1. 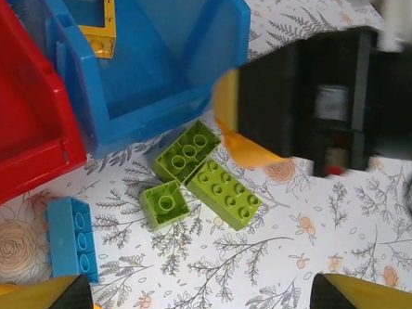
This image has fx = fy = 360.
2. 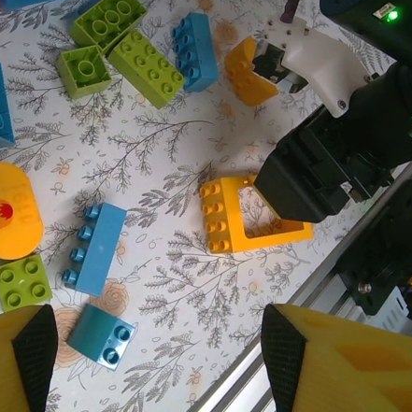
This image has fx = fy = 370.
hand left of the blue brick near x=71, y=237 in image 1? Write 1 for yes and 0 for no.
0
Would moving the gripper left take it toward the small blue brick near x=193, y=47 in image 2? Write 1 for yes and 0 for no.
0
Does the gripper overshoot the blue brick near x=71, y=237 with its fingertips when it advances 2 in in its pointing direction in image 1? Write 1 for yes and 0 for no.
0
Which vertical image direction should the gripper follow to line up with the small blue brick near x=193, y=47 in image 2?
up
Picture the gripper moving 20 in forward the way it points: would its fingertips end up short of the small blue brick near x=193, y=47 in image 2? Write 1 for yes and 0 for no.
0
